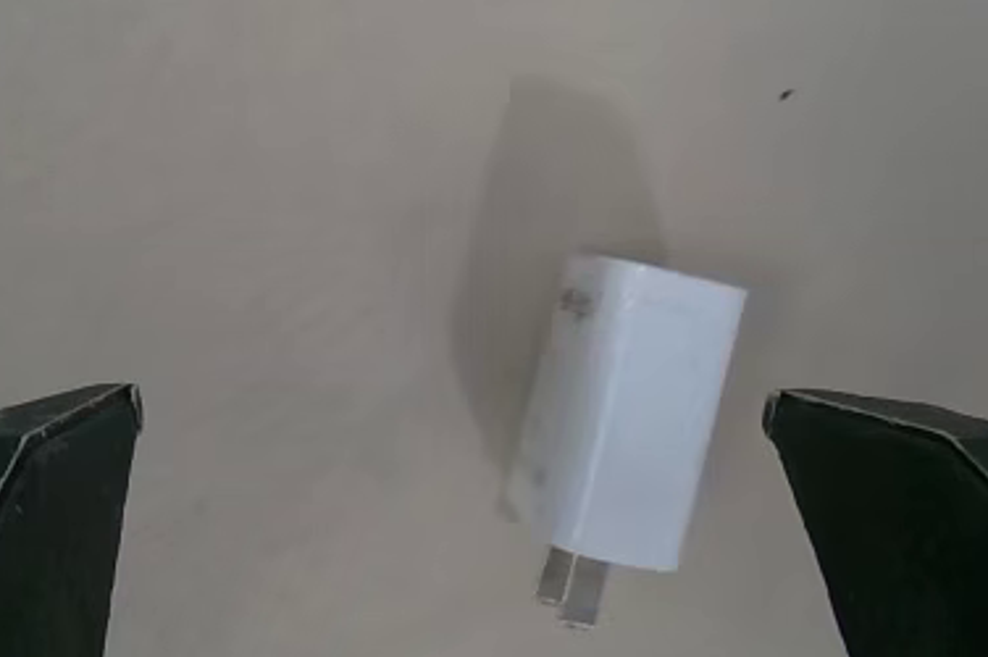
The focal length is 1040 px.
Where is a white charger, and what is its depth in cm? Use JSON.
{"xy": [629, 411], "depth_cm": 16.9}
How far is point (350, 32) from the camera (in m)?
0.188
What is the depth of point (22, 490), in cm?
7.2
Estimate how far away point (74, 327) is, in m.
0.188
